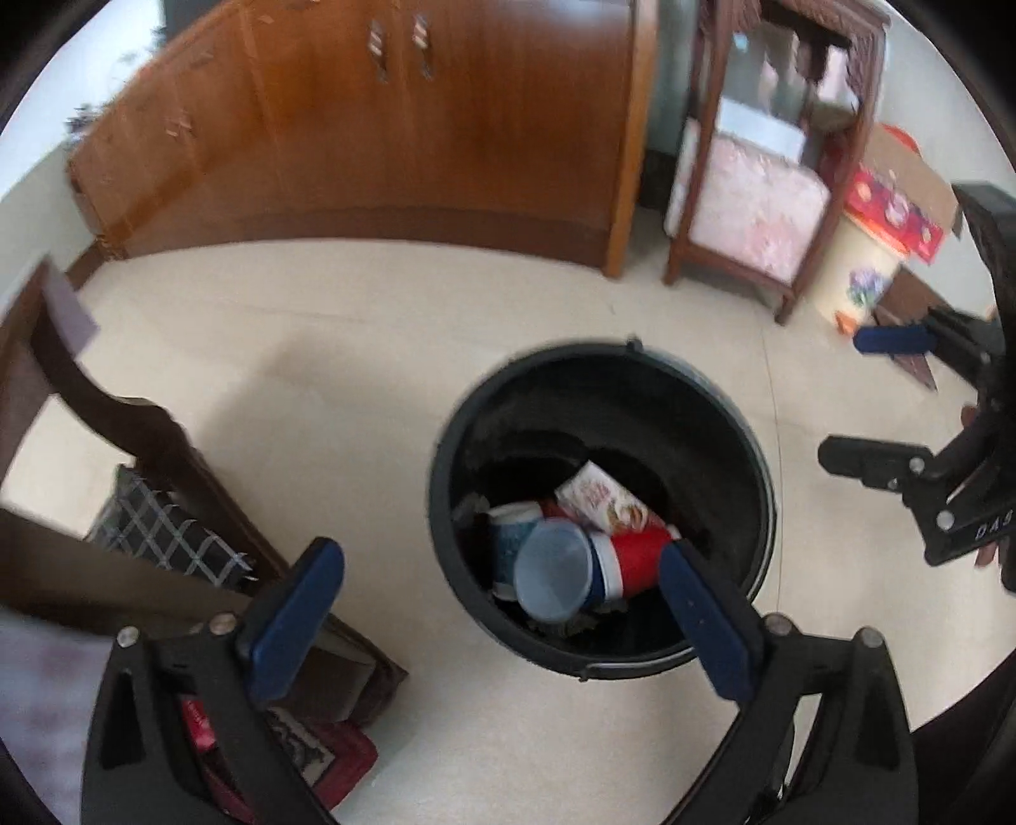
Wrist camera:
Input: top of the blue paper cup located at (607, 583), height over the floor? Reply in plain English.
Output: Measured up from the floor, the highest point of the blue paper cup located at (607, 583) is at 153 mm.
